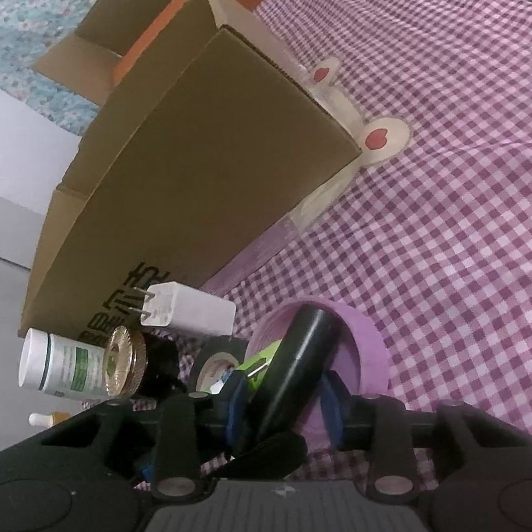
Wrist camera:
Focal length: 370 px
If a bug swapped left and right in a detector, which object would it wrongly call the right one, the white-lidded bottle at <63, 367> or the white charger?
=> the white-lidded bottle
To set a cup down right next to the white charger, which side of the image should it go on, left or right?
=> left
Would a person facing the camera need to reach to their right to get the white-lidded bottle at <63, 367>?
=> yes
